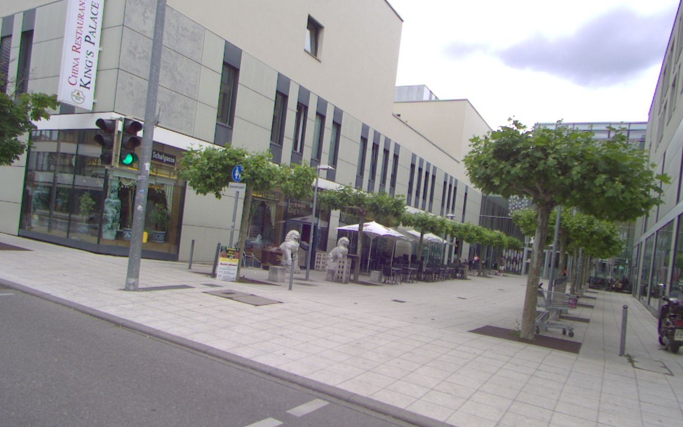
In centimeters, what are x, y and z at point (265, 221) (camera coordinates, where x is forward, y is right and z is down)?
(2184, -357, 39)

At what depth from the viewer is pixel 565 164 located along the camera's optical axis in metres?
8.20

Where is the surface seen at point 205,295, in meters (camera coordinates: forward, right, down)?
(9.14, -2.69, 1.56)

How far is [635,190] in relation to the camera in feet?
26.2

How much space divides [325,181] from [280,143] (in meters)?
3.95

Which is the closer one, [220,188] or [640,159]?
[640,159]

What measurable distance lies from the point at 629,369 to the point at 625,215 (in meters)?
3.79

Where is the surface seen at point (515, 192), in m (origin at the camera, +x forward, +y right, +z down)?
(9.48, 3.56, -0.40)

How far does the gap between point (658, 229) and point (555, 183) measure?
2046cm

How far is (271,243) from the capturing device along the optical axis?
68.3 feet

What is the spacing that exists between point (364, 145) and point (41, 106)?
17193 mm

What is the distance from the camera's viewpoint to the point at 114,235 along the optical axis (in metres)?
14.2

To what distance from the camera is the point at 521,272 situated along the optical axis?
49625 millimetres

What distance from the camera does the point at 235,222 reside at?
1839cm

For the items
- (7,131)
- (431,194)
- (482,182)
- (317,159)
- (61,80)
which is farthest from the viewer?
(431,194)

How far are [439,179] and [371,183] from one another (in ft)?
41.6

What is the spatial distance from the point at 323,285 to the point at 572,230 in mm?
8255

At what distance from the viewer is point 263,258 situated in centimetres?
1902

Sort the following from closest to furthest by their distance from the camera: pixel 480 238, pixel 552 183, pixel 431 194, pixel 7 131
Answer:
pixel 552 183
pixel 7 131
pixel 480 238
pixel 431 194

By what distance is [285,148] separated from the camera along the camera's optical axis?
823 inches

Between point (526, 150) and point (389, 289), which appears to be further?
point (389, 289)

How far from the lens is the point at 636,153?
7886 mm

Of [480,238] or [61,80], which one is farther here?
[480,238]
